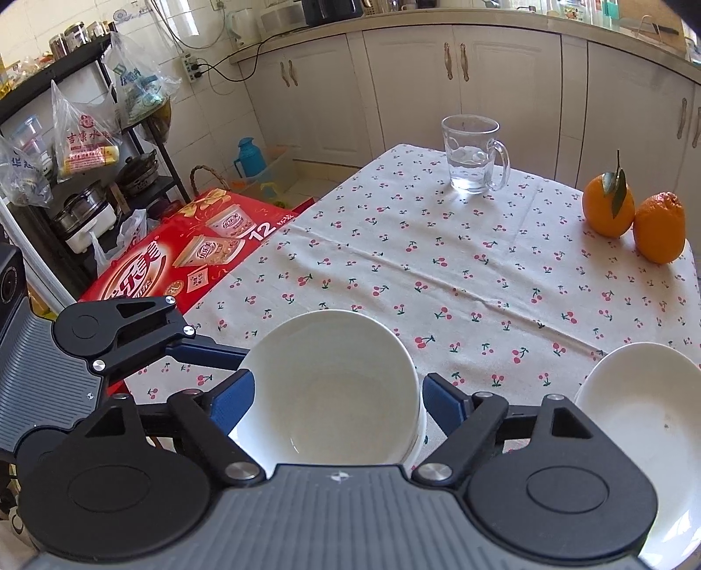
Report the depth value at the red carton seen at (184, 259). In m, please. No need to be exact.
0.50
Report the depth value at the point at (349, 21). In m, please. No need to be exact.
0.90
Report the depth value at the point at (154, 248). In m, please. No need to be exact.
0.55
Report the depth value at the point at (492, 415). In m, please. No need to be exact.
0.08
Report the depth value at the point at (146, 192). In m, please. No need to be exact.
1.18
